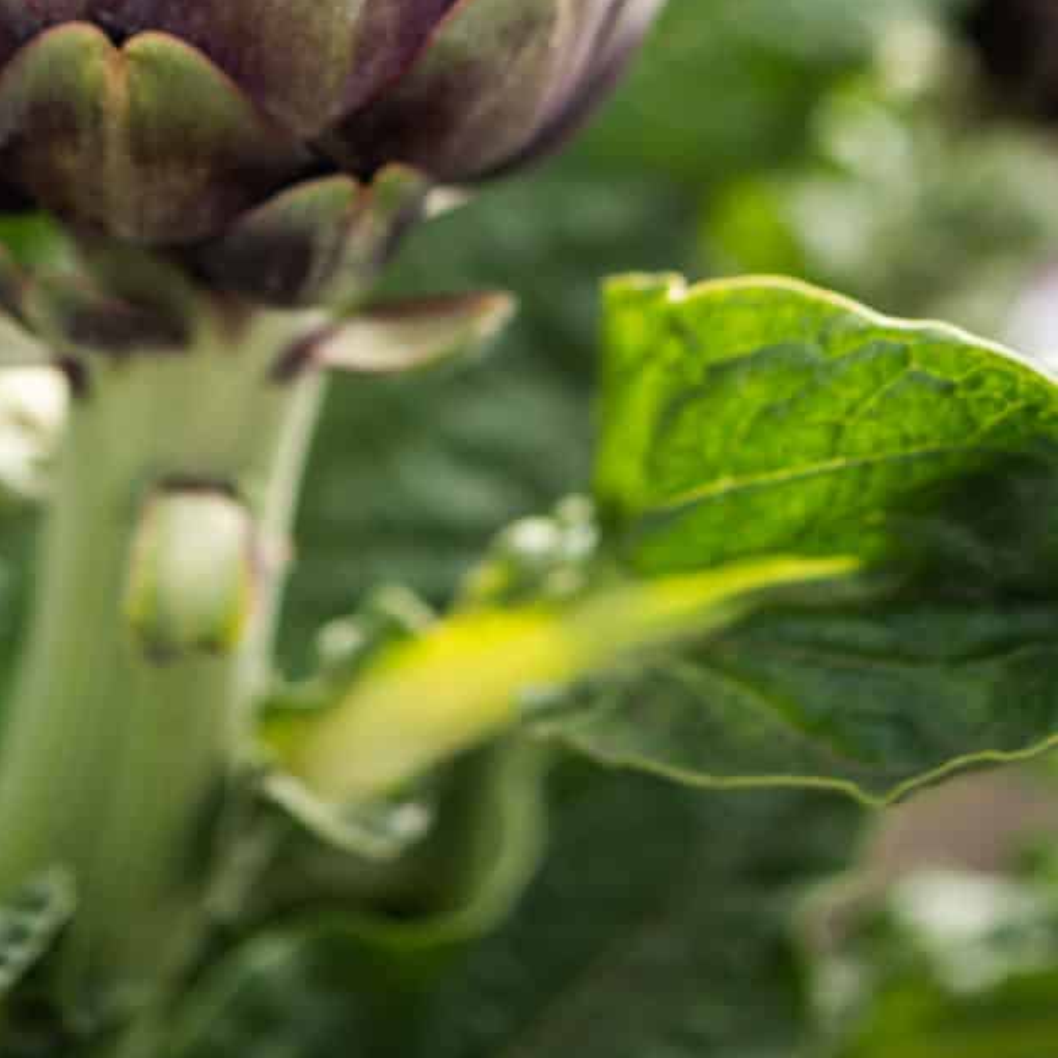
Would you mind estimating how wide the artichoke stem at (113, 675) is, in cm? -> ~2.4 cm.
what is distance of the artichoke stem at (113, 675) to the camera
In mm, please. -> ~445 mm.
